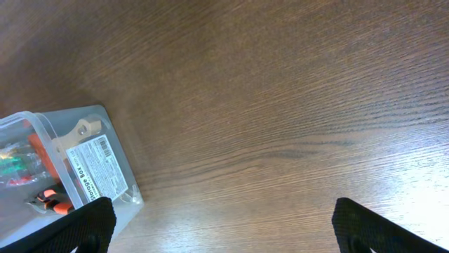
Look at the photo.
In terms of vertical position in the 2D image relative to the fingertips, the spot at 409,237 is further down.
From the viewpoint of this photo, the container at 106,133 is 306 millimetres away.
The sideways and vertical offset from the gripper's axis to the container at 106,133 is 158 millimetres left and 66 millimetres down.
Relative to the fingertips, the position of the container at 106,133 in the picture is higher.
